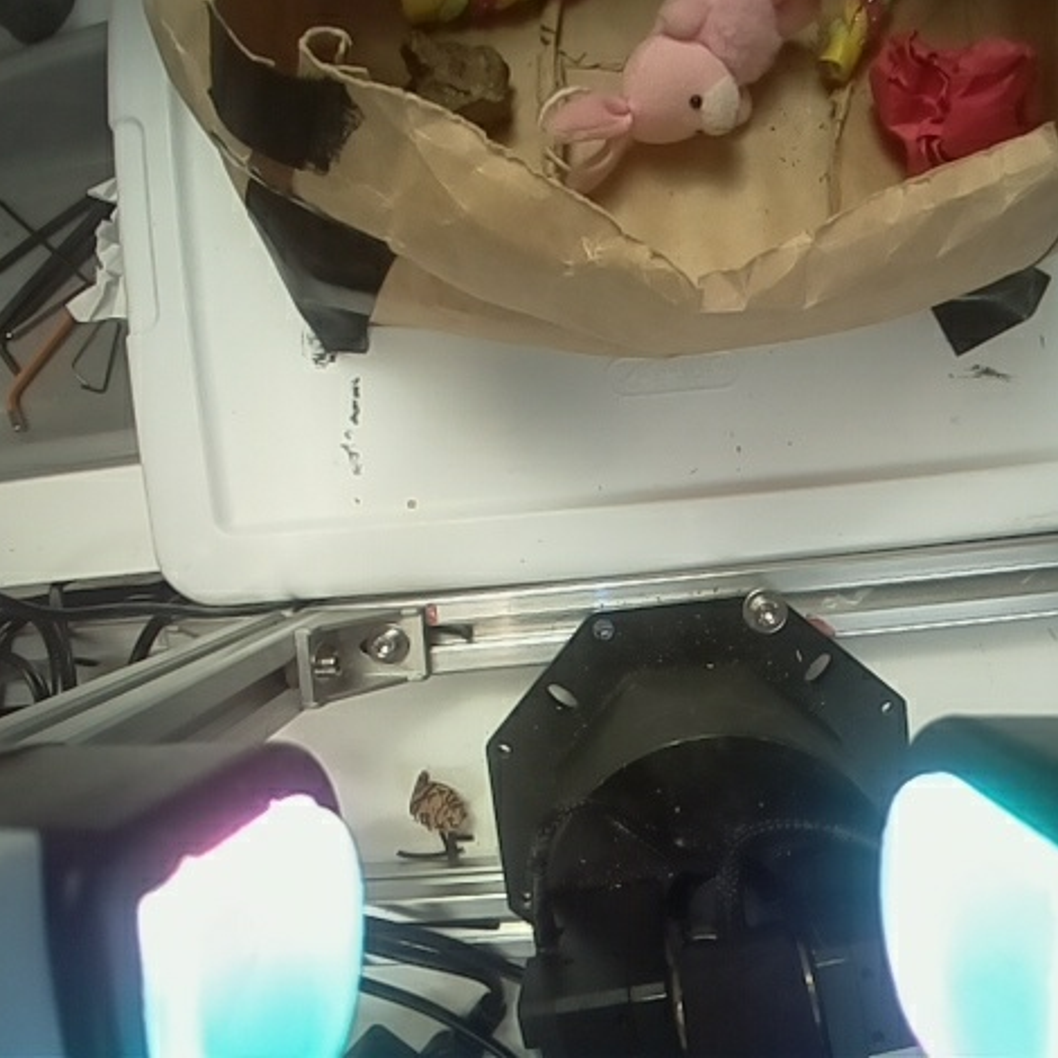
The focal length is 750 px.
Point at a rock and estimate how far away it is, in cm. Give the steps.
Location: (458, 68)
Edges: (403, 43), (512, 101)
Apparent size = √((512 - 403)² + (101 - 43)²) = 123 px
Real size ≈ 4.5 cm
Depth = focal length × real size / apparent size = 750 × 4.5 / 123 = 27.4 cm
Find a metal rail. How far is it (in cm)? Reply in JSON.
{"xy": [854, 599], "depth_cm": 28.2}
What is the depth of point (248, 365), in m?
0.28
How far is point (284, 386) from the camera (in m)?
0.28
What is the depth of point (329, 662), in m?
0.27
